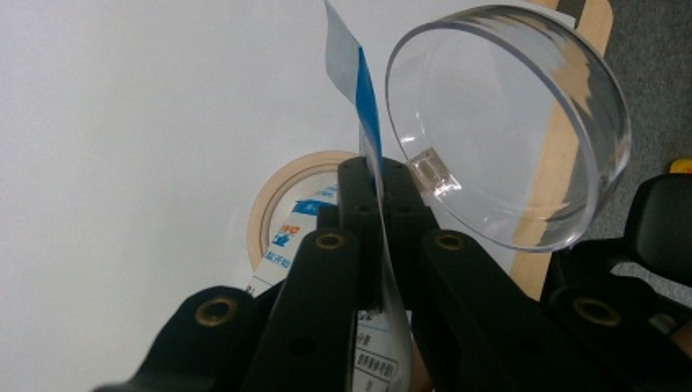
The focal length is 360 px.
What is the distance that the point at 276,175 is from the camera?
6.46 inches

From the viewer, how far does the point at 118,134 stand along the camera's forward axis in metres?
0.256

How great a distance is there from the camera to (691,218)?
289 millimetres

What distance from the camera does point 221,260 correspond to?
0.251 metres

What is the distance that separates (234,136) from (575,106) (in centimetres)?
22.7

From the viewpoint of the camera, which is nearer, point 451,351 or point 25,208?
point 451,351

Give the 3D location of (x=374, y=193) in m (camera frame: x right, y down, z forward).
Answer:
(0.008, -0.001, 0.099)

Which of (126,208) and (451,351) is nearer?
(451,351)

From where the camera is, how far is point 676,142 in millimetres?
990

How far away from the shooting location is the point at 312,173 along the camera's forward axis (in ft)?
0.540

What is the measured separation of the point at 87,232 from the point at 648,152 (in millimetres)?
1275

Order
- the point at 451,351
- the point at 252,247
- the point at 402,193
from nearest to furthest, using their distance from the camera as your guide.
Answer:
the point at 451,351 < the point at 402,193 < the point at 252,247

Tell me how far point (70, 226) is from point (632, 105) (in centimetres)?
127.7

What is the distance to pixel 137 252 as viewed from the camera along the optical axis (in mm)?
250

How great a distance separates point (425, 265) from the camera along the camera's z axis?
7.6 cm

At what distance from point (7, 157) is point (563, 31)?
341 millimetres

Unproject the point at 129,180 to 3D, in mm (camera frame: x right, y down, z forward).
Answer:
(-156, -11, 254)

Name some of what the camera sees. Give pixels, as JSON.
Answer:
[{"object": "clear round plastic lid", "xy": [510, 123]}]
